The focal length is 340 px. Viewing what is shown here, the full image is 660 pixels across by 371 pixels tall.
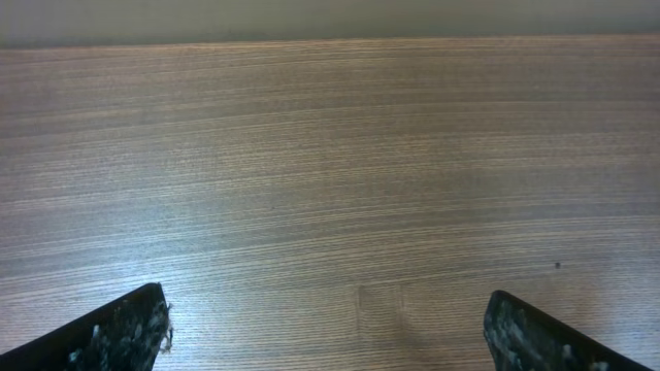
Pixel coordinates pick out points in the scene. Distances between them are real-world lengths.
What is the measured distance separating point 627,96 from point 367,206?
12.89 inches

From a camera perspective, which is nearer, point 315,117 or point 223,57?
point 315,117

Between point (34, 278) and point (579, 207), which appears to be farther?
point (579, 207)

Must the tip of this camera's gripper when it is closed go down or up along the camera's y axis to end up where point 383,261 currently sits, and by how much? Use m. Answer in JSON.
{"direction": "down", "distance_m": 0.033}

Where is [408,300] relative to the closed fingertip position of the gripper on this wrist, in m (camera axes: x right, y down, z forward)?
(0.068, 0.064, 0.189)

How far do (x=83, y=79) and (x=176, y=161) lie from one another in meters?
0.158

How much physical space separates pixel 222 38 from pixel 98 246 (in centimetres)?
26.5

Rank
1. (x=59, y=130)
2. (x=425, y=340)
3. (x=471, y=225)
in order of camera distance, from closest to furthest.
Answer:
(x=425, y=340), (x=471, y=225), (x=59, y=130)

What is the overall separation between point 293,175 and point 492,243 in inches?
7.71

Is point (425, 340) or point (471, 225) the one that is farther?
point (471, 225)

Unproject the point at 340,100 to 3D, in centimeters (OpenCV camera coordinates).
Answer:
(1.1, -9.3, 36.2)

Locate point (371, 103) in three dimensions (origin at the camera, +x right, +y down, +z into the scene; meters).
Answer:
(0.045, -0.089, 0.361)

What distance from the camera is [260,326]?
0.274 m

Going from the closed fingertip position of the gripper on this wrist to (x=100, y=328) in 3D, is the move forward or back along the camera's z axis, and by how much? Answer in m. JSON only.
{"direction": "back", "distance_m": 0.026}

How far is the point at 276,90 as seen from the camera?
1.200 ft

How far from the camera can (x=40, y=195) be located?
315 mm

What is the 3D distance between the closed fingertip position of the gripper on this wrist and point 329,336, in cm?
19.8

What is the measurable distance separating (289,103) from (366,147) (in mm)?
97

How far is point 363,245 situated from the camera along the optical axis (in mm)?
302

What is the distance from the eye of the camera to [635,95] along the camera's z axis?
0.373 m

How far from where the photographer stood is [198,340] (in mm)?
269

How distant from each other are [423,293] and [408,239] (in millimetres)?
48

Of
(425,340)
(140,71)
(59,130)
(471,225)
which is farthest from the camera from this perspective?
(140,71)

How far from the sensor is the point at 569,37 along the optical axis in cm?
40.4

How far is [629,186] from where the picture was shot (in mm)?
329

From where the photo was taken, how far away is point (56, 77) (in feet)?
1.207

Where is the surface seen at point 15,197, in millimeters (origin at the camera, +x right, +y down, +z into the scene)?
(-298, 10, 313)
